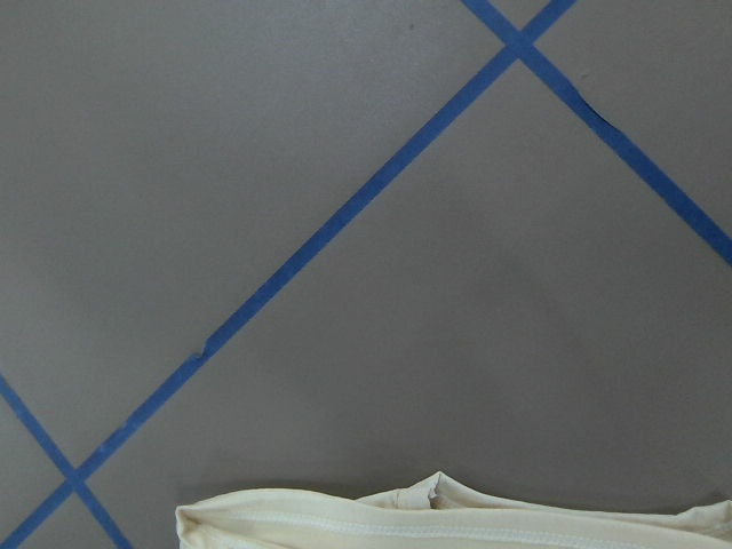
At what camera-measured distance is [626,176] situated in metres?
0.281

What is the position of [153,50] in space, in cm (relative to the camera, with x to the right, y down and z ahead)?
(-13.7, -14.2, 33.9)

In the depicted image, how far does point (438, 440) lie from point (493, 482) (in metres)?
0.037

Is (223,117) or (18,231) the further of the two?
(18,231)

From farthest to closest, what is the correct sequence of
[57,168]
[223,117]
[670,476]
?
1. [57,168]
2. [223,117]
3. [670,476]

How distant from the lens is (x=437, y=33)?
0.990 feet

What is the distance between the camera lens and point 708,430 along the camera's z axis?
273 millimetres

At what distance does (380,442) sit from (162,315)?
15.7 centimetres

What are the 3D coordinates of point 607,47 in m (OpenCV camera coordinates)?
(0.129, -0.121, 0.282)

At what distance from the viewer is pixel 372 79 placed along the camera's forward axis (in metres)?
0.310

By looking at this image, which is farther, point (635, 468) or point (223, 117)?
point (223, 117)

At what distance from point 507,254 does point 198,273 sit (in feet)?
0.613

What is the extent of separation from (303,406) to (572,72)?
0.243 m

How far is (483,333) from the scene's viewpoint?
0.977 feet

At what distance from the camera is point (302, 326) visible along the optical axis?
319 mm

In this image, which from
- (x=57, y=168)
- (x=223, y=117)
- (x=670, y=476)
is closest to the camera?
(x=670, y=476)

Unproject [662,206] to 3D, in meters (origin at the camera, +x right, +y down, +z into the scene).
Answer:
(0.155, -0.035, 0.278)

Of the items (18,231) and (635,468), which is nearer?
(635,468)

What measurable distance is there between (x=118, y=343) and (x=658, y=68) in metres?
0.354

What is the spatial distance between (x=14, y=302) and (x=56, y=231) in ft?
0.193

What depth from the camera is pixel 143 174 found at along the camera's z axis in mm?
338

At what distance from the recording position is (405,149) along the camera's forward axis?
0.306m

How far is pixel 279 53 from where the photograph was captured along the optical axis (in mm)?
322
